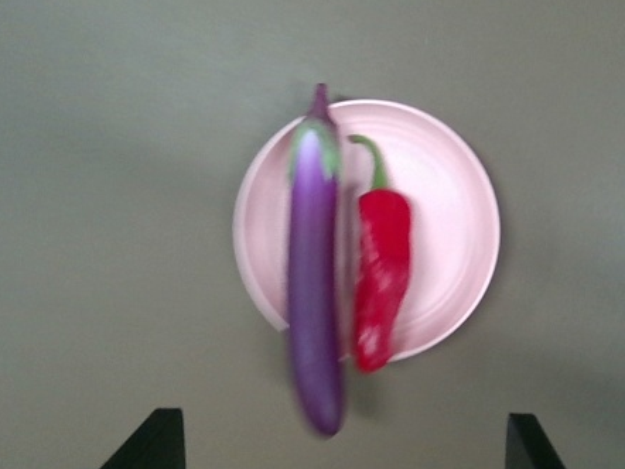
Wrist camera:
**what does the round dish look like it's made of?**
it looks like it's made of plastic.

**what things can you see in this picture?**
there's a long purple eggplant and a red pepper on a pink plate, on a grey surface, with dark gripper tips at the bottom edge.

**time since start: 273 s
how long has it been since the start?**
273 s

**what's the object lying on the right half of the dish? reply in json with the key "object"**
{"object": "red pepper"}

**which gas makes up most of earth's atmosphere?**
nitrogen makes up most of earth's atmosphere.

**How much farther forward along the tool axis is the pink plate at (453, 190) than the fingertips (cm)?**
26.4

